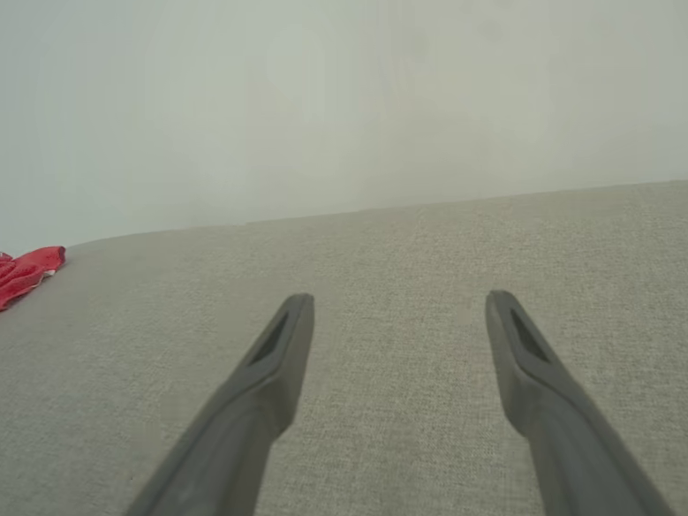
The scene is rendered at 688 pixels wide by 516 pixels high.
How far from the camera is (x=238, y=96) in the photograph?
0.596 meters

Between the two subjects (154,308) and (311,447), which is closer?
(311,447)

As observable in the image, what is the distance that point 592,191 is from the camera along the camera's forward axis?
12.50 inches

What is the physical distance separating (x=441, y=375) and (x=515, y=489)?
61 mm

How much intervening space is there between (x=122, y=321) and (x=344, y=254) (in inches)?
6.52

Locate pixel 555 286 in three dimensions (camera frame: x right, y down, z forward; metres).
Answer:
(0.113, 0.015, 0.214)

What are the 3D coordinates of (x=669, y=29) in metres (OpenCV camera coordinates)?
(0.304, -0.218, 0.371)

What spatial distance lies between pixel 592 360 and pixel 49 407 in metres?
0.292

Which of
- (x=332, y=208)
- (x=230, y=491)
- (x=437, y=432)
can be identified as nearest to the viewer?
(x=230, y=491)

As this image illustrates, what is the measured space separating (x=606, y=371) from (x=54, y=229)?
0.972m

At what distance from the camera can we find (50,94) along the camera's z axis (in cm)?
72.1

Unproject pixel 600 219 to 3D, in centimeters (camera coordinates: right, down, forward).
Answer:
(17.0, -2.7, 26.7)

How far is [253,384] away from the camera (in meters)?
0.083

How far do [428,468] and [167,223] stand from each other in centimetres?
70.2

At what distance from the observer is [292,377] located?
9.1cm

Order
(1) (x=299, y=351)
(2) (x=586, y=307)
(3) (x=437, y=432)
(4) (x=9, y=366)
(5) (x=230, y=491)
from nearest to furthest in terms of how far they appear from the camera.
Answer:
(5) (x=230, y=491) < (1) (x=299, y=351) < (3) (x=437, y=432) < (2) (x=586, y=307) < (4) (x=9, y=366)

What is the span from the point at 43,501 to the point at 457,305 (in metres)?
0.216

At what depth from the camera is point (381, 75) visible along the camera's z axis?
506 millimetres

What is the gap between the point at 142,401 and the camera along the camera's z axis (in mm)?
240

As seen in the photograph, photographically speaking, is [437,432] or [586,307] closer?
[437,432]

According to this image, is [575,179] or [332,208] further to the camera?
[332,208]

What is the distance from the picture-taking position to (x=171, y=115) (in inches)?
25.67

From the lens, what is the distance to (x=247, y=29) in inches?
21.53
